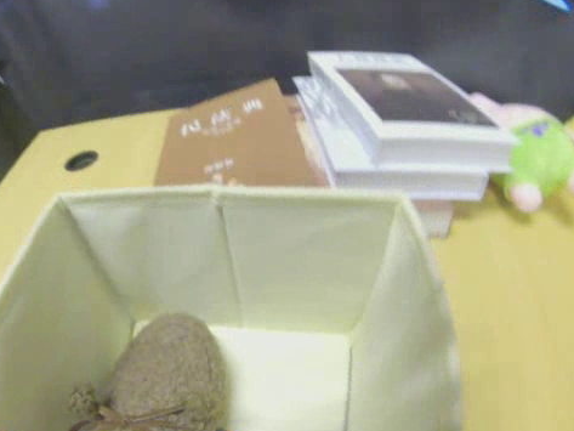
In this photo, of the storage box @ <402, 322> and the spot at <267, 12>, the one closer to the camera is the storage box @ <402, 322>.
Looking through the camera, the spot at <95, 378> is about 9 inches away.
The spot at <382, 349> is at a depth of 9 inches.
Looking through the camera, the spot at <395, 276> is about 9 inches away.
